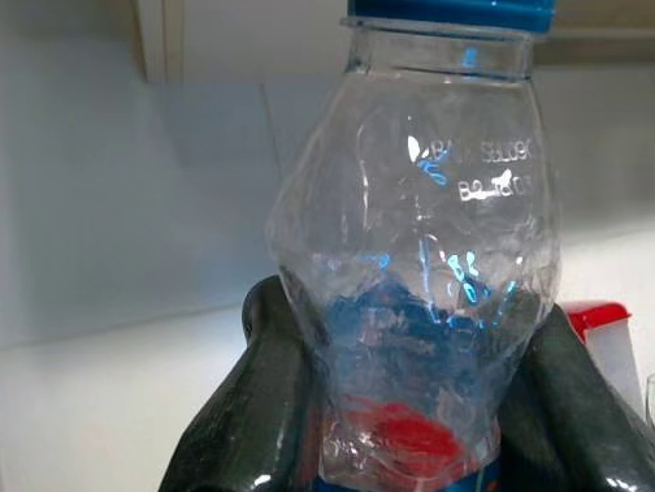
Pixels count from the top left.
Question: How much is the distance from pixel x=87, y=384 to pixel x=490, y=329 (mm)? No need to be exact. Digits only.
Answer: 454

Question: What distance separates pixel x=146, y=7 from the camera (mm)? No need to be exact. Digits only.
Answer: 380

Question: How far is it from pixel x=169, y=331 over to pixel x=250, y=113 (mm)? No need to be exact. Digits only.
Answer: 219

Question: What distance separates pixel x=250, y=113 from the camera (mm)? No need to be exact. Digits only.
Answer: 529

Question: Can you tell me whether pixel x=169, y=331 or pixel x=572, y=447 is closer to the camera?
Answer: pixel x=572, y=447

